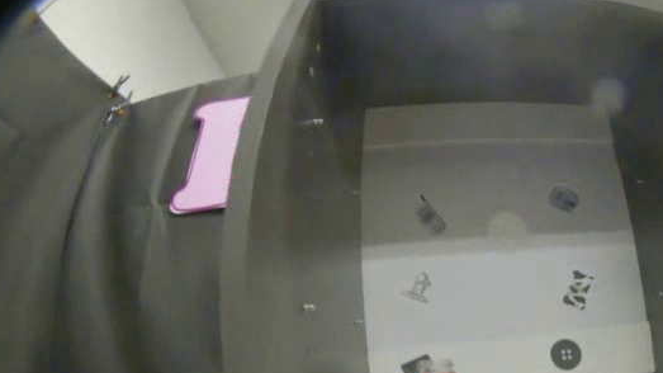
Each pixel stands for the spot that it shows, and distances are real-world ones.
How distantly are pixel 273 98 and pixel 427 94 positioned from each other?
376 millimetres

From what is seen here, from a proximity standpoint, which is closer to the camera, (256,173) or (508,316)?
(256,173)

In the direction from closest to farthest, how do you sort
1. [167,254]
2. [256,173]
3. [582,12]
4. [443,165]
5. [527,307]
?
[256,173] → [582,12] → [527,307] → [443,165] → [167,254]

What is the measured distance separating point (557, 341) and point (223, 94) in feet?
3.41

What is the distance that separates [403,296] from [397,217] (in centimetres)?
12.2

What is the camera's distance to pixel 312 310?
0.995 ft

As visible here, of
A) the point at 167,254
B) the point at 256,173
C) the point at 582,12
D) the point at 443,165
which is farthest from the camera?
the point at 167,254

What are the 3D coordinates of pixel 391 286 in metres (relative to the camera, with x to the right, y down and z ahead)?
(0.074, 0.142, 0.495)

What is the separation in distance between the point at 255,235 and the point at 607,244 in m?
0.46

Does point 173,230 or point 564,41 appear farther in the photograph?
point 173,230

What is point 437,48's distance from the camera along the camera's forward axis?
47.1 centimetres

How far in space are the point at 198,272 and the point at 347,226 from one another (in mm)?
432

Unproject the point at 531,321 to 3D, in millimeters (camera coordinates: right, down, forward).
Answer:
(240, 185, 422)

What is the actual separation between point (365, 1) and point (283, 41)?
140 mm

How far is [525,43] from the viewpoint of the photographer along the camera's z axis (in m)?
0.43

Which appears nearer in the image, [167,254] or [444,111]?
[444,111]

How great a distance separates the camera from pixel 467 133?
582 millimetres

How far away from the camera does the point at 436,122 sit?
1.987 ft

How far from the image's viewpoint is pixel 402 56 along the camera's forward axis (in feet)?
1.62

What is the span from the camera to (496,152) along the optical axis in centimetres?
55.6

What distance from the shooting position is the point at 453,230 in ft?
1.68

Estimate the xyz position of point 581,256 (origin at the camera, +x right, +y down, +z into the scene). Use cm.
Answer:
(32.1, 9.5, 44.5)

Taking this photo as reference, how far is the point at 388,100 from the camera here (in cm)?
61.7
